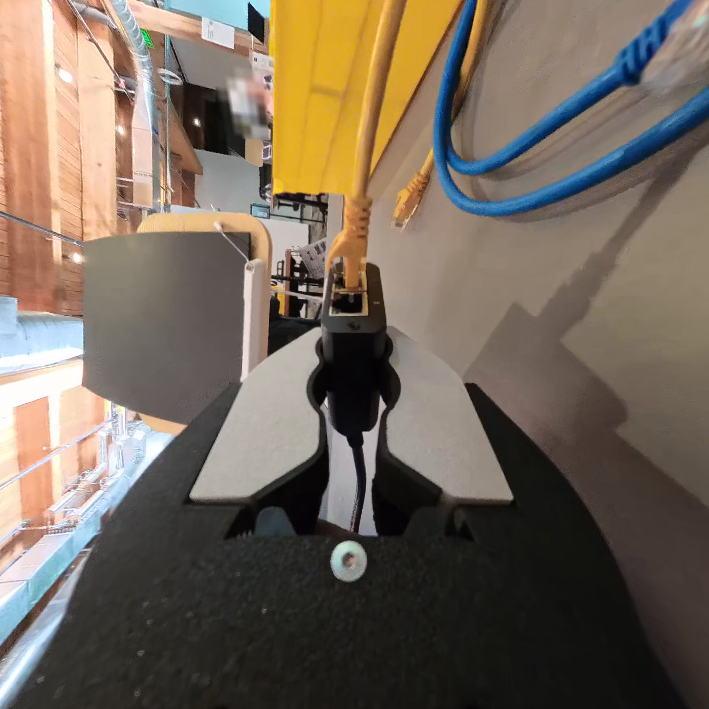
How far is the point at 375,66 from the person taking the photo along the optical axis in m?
0.078

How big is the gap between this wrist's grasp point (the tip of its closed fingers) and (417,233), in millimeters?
118

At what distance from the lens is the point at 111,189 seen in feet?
14.100

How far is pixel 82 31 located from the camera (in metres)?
3.970

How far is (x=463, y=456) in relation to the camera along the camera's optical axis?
0.071m

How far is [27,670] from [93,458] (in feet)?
8.324

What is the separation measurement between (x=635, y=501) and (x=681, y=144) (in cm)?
9.4

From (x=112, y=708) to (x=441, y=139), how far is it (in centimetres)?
21.6

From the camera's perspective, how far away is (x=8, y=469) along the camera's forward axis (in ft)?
10.615

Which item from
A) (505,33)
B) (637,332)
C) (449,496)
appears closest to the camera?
(449,496)

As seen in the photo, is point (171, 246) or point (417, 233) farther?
point (171, 246)

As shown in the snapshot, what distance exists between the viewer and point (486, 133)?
0.147m

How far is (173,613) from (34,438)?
496.6 cm

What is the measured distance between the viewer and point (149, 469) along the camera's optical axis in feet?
0.222

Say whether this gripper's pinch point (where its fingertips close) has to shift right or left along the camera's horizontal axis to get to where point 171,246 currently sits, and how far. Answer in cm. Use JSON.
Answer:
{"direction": "left", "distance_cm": 26.8}

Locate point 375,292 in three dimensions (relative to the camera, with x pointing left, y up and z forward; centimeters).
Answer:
(-0.8, 2.3, 10.9)

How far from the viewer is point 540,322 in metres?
0.114

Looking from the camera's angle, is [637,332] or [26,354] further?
[26,354]

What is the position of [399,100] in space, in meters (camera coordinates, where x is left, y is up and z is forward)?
(-0.035, 0.197, 0.230)

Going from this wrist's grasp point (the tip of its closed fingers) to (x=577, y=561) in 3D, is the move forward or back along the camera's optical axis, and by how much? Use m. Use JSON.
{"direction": "back", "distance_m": 0.091}

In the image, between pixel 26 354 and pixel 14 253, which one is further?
pixel 14 253

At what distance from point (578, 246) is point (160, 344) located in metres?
0.531

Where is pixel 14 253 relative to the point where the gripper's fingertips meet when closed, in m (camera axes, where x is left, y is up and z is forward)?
(3.553, 1.048, 2.971)

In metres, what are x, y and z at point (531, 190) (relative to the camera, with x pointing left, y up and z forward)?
(-0.071, 0.066, 0.120)

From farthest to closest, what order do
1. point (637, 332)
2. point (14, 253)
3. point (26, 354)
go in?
point (14, 253)
point (26, 354)
point (637, 332)

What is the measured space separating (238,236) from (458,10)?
1.035 feet

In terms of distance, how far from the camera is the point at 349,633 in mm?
41
